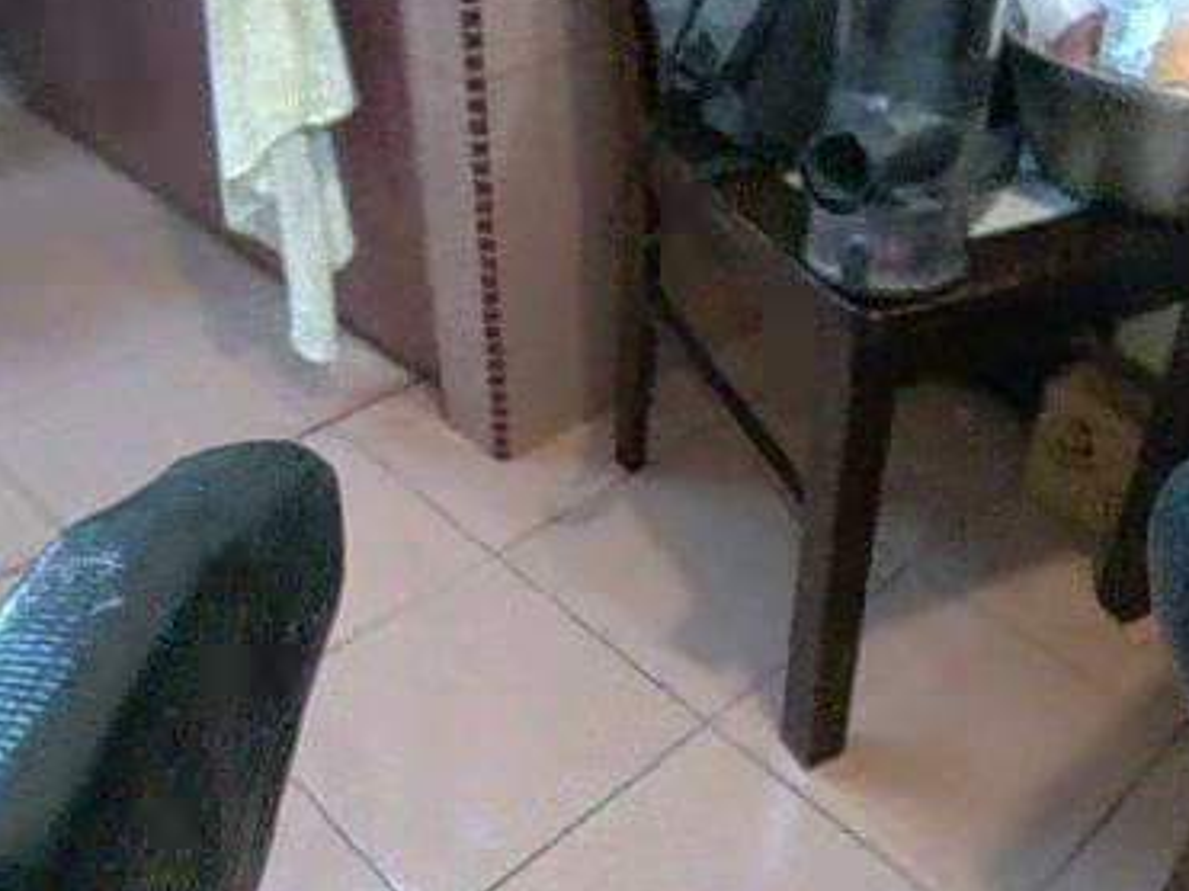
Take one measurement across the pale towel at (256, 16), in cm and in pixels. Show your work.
Physical span: about 10.7 cm
Opposite edges: (205, 22), (336, 8)
Apparent span = sqrt((336 - 205)^2 + (22 - 8)^2) = 132 px
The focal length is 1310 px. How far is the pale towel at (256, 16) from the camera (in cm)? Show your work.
Depth = focal length * physical span / apparent span = 1310 * 10.7 / 132 = 106.2 cm
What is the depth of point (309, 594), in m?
0.10
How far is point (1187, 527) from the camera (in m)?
0.10
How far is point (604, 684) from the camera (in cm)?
104.8
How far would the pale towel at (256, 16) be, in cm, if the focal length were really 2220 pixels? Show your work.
Depth = focal length * physical span / apparent span = 2220 * 10.7 / 132 = 180.0 cm
